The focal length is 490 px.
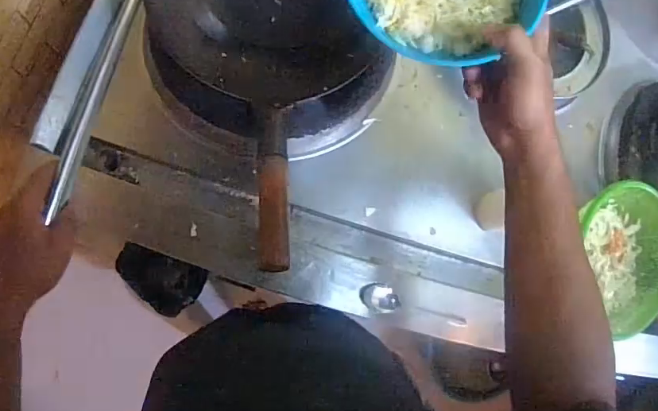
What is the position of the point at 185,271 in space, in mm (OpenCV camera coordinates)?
(-326, 157, 1093)

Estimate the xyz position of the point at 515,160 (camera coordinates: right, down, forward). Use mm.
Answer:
(155, -34, 385)

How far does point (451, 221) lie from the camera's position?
0.721 m

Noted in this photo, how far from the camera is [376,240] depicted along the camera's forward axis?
0.701 meters

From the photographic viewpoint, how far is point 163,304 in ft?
3.681

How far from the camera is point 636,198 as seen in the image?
669mm

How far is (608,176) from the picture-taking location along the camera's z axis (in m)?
0.741

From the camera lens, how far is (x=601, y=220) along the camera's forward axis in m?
0.713

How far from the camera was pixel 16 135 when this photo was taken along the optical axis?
897 mm

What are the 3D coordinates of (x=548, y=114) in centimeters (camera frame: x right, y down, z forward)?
(17.6, -6.6, 35.8)

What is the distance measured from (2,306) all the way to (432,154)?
1.951 ft

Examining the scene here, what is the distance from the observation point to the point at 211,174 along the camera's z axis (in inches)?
26.77

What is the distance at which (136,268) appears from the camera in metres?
1.084
